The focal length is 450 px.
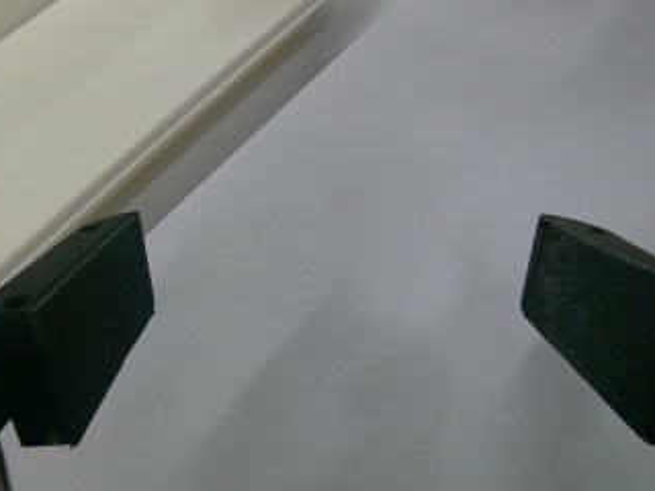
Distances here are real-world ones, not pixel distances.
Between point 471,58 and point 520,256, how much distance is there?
0.092m

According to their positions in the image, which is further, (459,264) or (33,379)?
(459,264)

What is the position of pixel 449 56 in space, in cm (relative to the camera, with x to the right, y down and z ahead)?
(5.0, -7.9, 18.7)

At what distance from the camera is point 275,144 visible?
179 mm

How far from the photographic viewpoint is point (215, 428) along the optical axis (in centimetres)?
12.8

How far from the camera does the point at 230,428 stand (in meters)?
0.127

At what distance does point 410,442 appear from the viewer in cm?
11.8

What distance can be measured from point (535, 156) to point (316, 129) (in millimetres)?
81

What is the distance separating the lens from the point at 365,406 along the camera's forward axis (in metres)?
0.124

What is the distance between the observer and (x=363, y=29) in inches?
8.05

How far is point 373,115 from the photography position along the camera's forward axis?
0.582 ft

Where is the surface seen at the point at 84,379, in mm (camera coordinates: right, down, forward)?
(-41, 23, 73)

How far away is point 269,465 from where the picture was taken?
12.1cm

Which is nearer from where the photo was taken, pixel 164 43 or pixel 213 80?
pixel 213 80

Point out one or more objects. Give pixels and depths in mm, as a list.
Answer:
- tray wall [27, 154]: 203 mm

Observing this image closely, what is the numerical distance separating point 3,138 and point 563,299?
250 millimetres

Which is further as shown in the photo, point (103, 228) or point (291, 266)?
point (291, 266)

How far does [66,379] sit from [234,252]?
0.091 m
